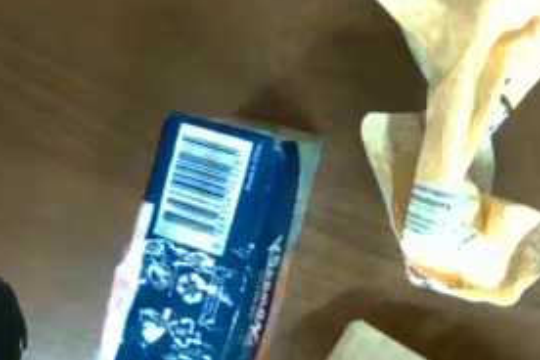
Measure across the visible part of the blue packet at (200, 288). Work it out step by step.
Actual size ≈ 6.6 cm
Edge pixels: (119, 267), (276, 309)
Size in the image = √((276 − 119)² + (309 − 267)²) = 163 px
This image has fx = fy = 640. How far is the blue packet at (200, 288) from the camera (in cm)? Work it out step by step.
Distance = focal length × actual size / size in the image = 640 × 6.6 / 163 = 25.9 cm
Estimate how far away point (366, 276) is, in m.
0.309
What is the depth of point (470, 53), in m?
0.255
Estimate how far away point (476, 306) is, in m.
0.301
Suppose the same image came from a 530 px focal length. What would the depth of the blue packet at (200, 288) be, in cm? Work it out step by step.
Distance = focal length × actual size / size in the image = 530 × 6.6 / 163 = 21.5 cm
